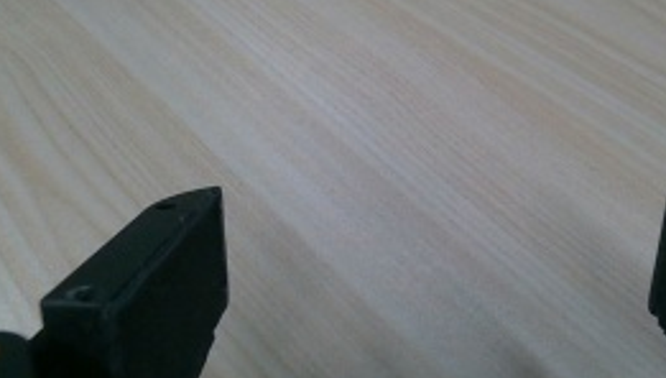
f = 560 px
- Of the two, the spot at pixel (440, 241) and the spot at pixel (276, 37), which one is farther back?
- the spot at pixel (276, 37)
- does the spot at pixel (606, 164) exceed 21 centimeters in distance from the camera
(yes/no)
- no
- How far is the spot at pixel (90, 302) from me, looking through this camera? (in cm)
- about 6.6 centimeters
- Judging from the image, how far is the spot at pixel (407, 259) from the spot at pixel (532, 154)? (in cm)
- about 4.9 centimeters
